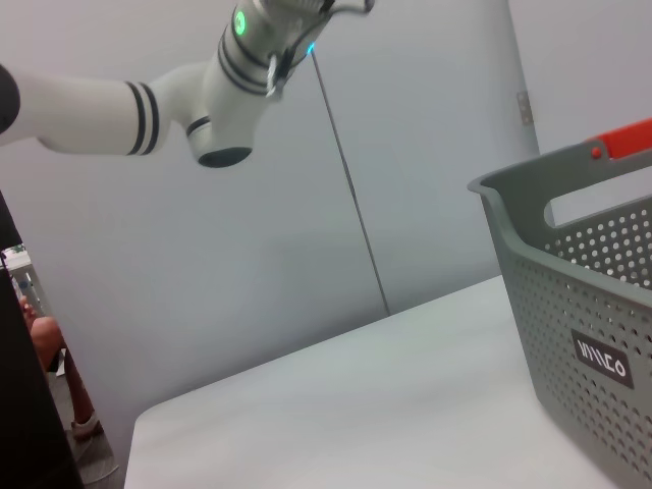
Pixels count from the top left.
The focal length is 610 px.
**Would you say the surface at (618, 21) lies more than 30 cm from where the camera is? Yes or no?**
yes

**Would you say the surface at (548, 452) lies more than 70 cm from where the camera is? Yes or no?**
no

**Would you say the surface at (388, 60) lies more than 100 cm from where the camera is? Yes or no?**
no

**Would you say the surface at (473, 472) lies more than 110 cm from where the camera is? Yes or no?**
no

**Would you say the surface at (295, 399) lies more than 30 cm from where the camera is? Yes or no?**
yes

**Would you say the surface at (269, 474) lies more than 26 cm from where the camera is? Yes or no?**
yes

